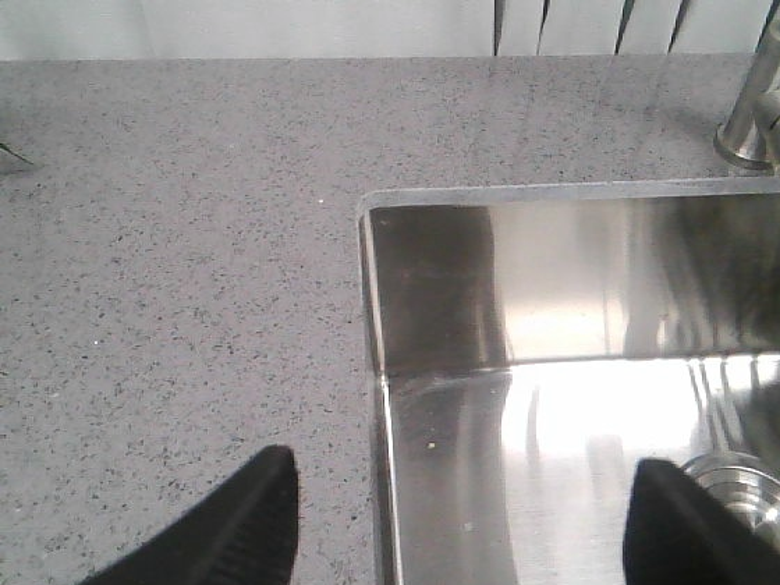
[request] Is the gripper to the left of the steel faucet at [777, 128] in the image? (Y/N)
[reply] Y
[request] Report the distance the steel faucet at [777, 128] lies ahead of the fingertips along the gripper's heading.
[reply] 34.8 centimeters
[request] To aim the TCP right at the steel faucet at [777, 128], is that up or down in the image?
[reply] Up
